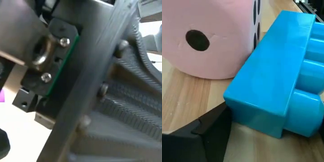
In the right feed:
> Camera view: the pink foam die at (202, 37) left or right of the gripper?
Left
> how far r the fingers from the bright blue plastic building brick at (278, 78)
~2.8 centimetres
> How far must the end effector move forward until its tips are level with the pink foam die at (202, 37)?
~0.7 centimetres
